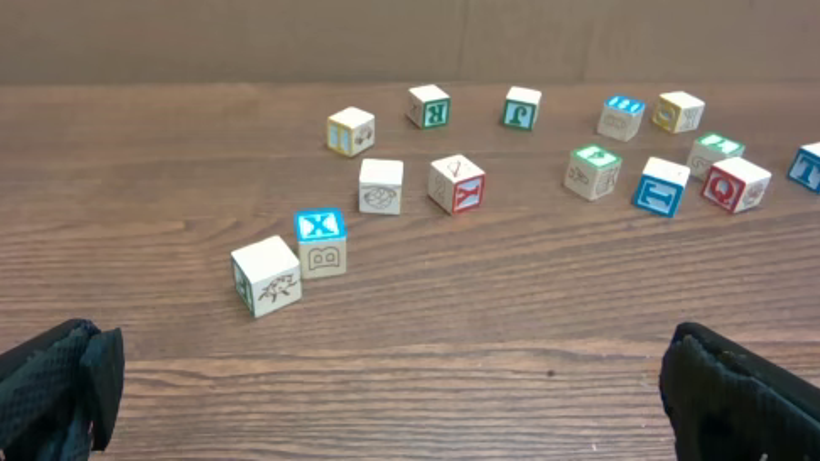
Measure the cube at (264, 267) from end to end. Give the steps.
Actual size: about 4.0 cm
Endpoints: (255, 244), (280, 308)
Apparent size = sqrt((280 - 255)^2 + (308 - 244)^2) = 69 px
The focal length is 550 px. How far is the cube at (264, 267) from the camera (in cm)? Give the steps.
Distance from the camera = focal length * actual size / apparent size = 550 * 4.0 / 69 = 31.9 cm
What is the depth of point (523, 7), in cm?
59.3
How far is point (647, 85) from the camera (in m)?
0.64
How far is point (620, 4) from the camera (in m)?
0.60
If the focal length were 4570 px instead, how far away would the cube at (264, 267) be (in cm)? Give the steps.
Distance from the camera = focal length * actual size / apparent size = 4570 * 4.0 / 69 = 264.9 cm
